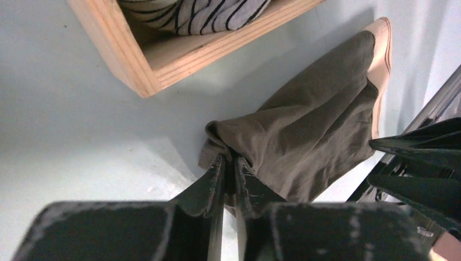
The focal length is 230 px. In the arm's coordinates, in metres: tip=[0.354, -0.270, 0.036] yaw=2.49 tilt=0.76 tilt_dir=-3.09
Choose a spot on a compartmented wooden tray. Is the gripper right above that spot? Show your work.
Compartmented wooden tray: pixel (143, 64)
Where the gripper would land: (212, 148)
Offset right in the picture ≈ -0.053 m
Offset up in the picture ≈ 0.066 m
Picture right, in the arm's axes = (cos(yaw), sin(yaw)) = (cos(2.49), sin(2.49)) = (-0.795, 0.606)
Picture up, in the arm's axes = (-sin(yaw), cos(yaw)) = (-0.606, -0.795)
Move = offset right × picture right + offset up × picture up = -0.053 × (-0.795, 0.606) + 0.066 × (-0.606, -0.795) = (0.002, -0.085) m
Target = tip + move = (0.354, -0.270) + (0.002, -0.085) = (0.356, -0.355) m
Length of the move = √(0.002² + (-0.085)²) = 0.085 m
Lined up (within 0.02 m)? 0.085 ≥ 0.02, so no
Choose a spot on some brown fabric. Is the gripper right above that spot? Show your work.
Brown fabric: pixel (300, 140)
Where the gripper would land: (212, 148)
Offset right in the picture ≈ 0.082 m
Offset up in the picture ≈ -0.012 m (as if seen from straight overhead; perspective puts the point's pixel above the landing spot)
Picture right, in the arm's axes = (cos(yaw), sin(yaw)) = (cos(2.49), sin(2.49)) = (-0.795, 0.606)
Picture up, in the arm's axes = (-sin(yaw), cos(yaw)) = (-0.606, -0.795)
Move = offset right × picture right + offset up × picture up = 0.082 × (-0.795, 0.606) + (-0.012) × (-0.606, -0.795) = (-0.058, 0.059) m
Target = tip + move = (0.354, -0.270) + (-0.058, 0.059) = (0.296, -0.211) m
Length of the move = √((-0.058)² + 0.059²) = 0.083 m
Lined up (within 0.02 m)? 0.083 ≥ 0.02, so no
